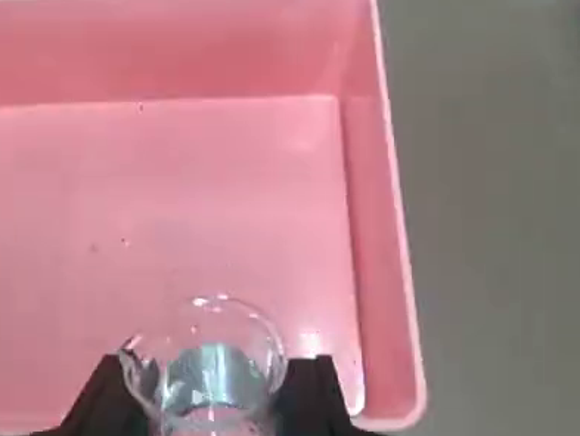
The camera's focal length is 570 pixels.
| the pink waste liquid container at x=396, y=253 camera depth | 27.3 cm |
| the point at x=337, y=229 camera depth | 37.7 cm |
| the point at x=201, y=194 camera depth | 38.5 cm |
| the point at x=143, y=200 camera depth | 38.3 cm |
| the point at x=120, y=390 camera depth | 12.6 cm |
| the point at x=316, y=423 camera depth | 11.8 cm |
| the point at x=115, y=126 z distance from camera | 40.5 cm |
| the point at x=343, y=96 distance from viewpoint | 40.6 cm |
